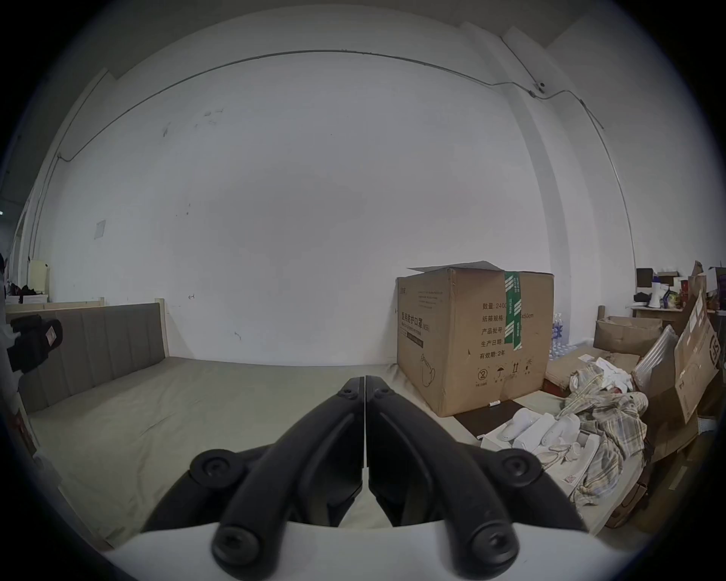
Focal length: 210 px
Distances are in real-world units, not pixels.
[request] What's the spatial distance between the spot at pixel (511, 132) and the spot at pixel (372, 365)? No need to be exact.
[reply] Around 234 centimeters
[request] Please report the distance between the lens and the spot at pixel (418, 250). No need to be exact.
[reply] Around 123 centimeters
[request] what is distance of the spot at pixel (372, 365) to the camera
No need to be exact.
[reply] Around 117 centimeters
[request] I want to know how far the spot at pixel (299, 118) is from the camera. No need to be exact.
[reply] Around 114 centimeters
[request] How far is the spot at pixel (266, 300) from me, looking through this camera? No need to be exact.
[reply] Around 113 centimeters
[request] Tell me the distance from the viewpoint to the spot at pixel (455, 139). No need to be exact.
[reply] Around 126 centimeters
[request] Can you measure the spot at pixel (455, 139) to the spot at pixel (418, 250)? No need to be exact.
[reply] Around 98 centimeters
